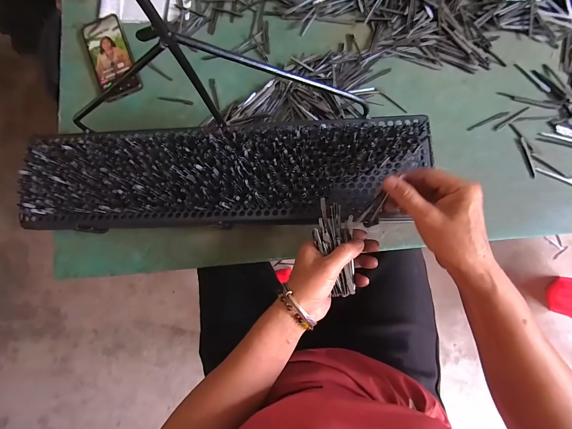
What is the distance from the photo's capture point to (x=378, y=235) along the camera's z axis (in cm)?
41.6

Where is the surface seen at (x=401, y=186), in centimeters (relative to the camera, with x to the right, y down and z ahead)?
(12.1, -2.9, 28.0)

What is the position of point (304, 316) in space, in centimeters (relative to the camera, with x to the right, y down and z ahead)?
(2.0, 11.0, 28.6)

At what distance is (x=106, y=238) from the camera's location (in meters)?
0.45

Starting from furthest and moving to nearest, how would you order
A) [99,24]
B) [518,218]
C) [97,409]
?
[97,409]
[99,24]
[518,218]

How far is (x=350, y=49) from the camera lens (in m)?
0.46

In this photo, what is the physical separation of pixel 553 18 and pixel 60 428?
74.49 inches

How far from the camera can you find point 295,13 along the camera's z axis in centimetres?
48.7

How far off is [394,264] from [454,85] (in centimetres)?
31.5

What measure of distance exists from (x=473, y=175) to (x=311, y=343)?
36.8 cm

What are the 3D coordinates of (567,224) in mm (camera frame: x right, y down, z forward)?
(433, 16, 409)

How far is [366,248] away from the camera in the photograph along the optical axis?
0.33 meters

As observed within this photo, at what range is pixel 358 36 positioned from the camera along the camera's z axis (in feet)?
1.53

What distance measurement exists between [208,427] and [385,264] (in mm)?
334

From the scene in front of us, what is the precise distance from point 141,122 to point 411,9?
513mm

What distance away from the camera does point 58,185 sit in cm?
38.6

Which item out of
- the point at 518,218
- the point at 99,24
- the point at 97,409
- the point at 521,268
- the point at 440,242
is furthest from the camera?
the point at 97,409

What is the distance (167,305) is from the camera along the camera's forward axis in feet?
3.48

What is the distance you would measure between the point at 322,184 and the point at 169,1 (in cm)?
48.1

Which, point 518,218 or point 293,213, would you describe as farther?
point 518,218

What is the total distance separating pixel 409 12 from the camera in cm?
45.4

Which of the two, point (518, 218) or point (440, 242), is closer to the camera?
point (440, 242)
